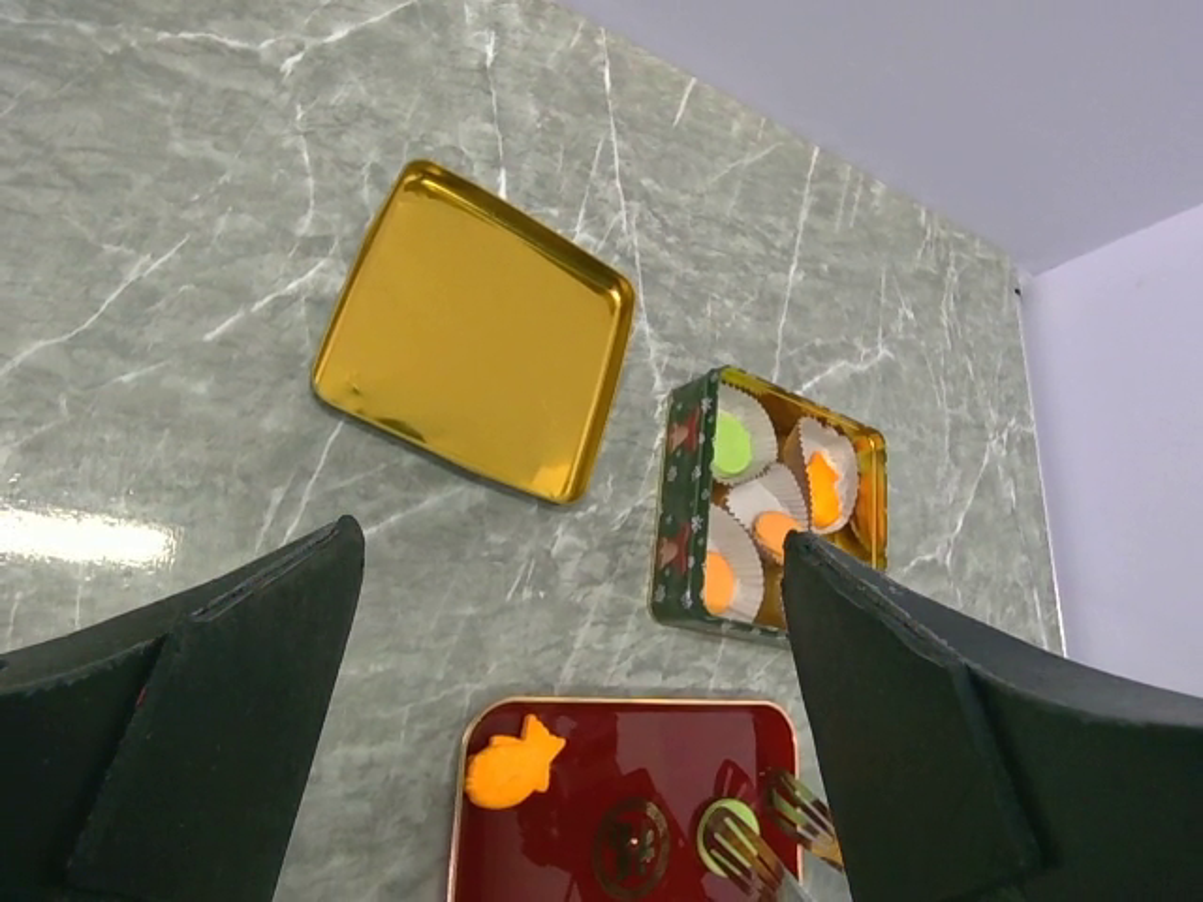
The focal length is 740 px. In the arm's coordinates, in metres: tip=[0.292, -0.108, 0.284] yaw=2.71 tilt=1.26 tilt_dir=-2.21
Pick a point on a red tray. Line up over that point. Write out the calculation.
Red tray: pixel (641, 769)
Where the gripper would land: (294, 631)
Gap right in the picture ≈ 0.210 m
Gap up in the picture ≈ -0.069 m
Picture right, in the arm's axes = (cos(yaw), sin(yaw)) = (cos(2.71), sin(2.71)) = (-0.908, 0.418)
Picture up, in the arm's axes = (-sin(yaw), cos(yaw)) = (-0.418, -0.908)
Move = gap right * picture right + gap up * picture up = 0.210 * (-0.908, 0.418) + (-0.069) * (-0.418, -0.908) = (-0.162, 0.150) m
New position = tip + move = (0.292, -0.108) + (-0.162, 0.150) = (0.130, 0.042) m
Length of the move = sqrt((-0.162)^2 + 0.150^2) = 0.221 m
Lined up to begin with (within 0.02 m)? 0.221 >= 0.02, so no
